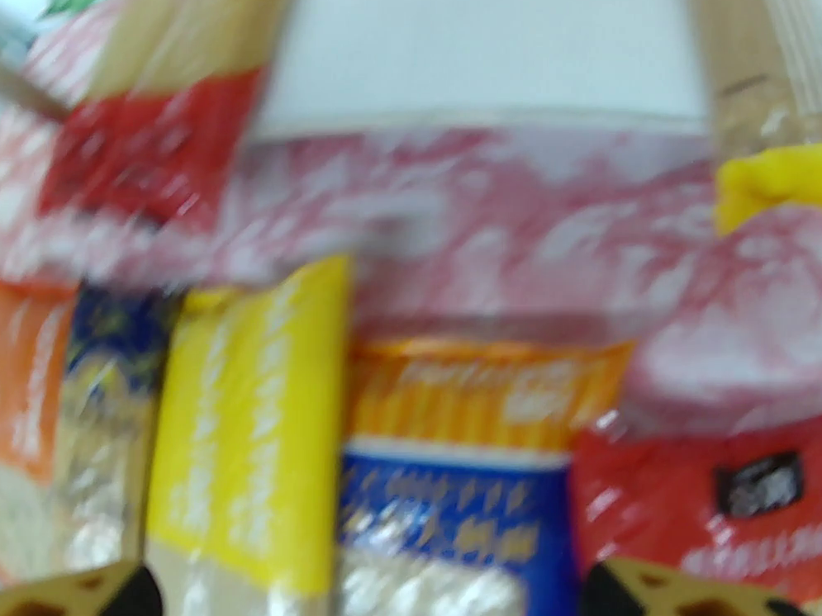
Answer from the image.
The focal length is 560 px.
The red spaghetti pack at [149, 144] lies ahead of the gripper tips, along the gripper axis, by 22cm.
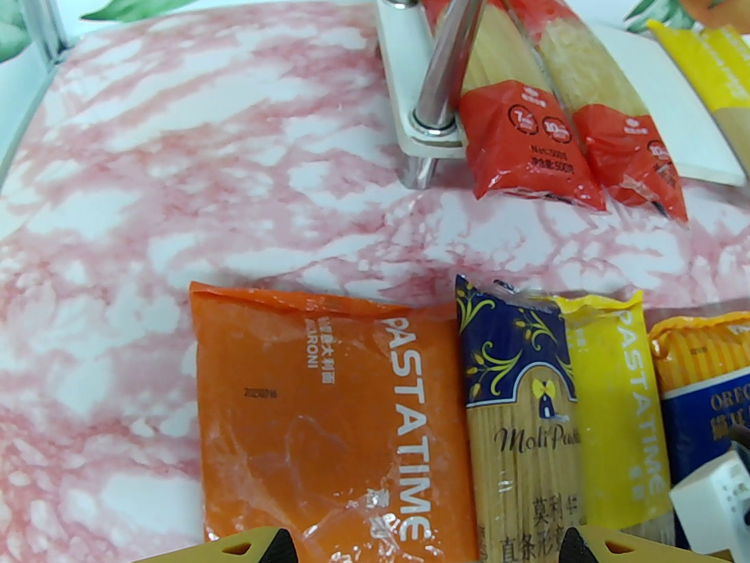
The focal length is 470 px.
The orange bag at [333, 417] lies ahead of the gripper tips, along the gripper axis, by 11cm.
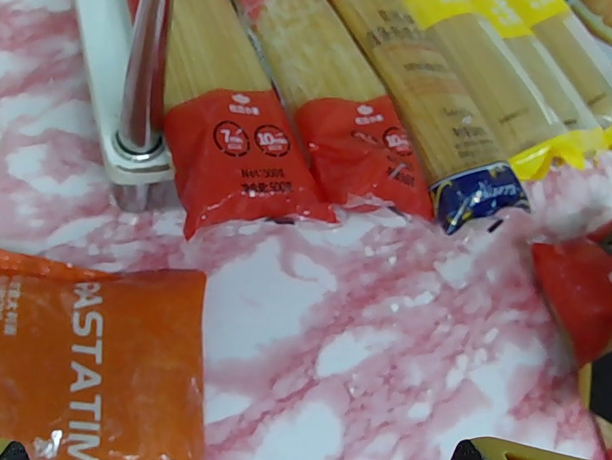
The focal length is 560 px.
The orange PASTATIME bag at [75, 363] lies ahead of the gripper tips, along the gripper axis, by 14cm.
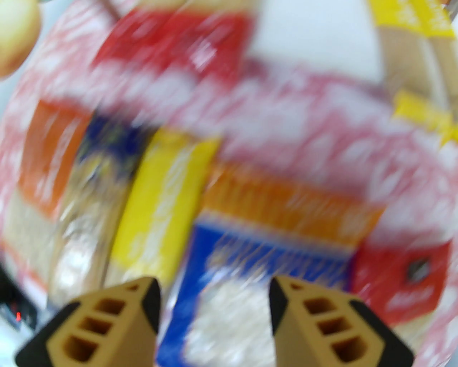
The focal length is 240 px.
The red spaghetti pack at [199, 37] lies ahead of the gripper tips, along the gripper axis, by 15cm.
